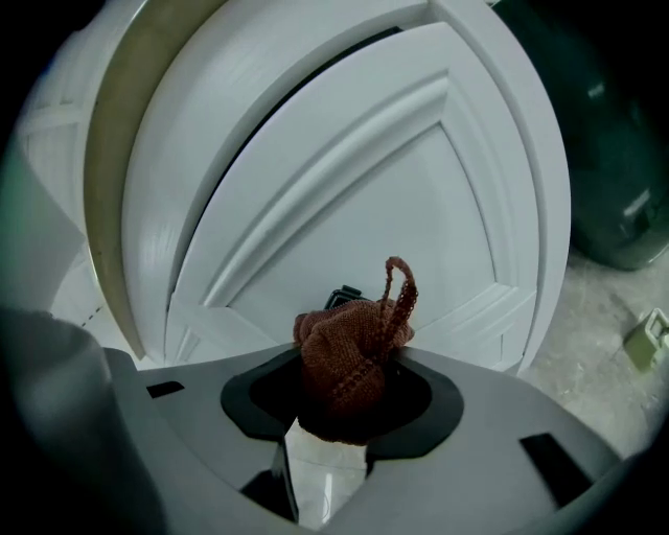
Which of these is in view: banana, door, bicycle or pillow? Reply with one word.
Door
How far away does the spot at pixel (x=329, y=257) sit from the point where this was shot? [inches]
Maybe 3.6 in.
Say the depth of the bunched reddish-brown knitted cloth at (x=350, y=340). [inches]
It's 3.2 in away.
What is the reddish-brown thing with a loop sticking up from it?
A bunched knitted cloth
Need to know the nearer one: the spot at pixel (x=211, y=222) or the spot at pixel (x=425, y=345).
The spot at pixel (x=211, y=222) is in front.
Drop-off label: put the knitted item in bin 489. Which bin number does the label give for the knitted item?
The label says bin 489.
Judging by depth only, is the point at (x=340, y=298) nearer to the viewer than the white panelled cabinet door at (x=439, y=179)?
no
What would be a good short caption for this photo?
Gripper by a white door
